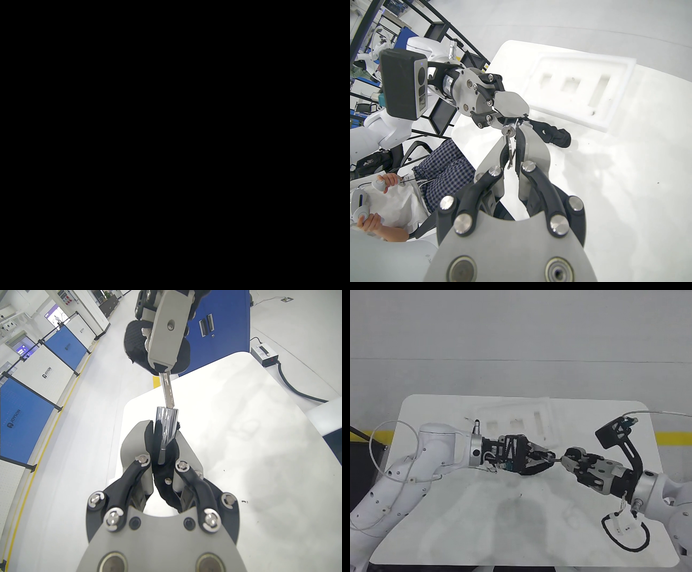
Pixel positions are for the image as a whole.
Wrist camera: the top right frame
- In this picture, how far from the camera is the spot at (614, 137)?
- 0.328 meters.
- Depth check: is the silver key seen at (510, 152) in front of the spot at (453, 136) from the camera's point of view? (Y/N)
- Y.
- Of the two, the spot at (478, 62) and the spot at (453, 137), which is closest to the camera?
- The spot at (453, 137).
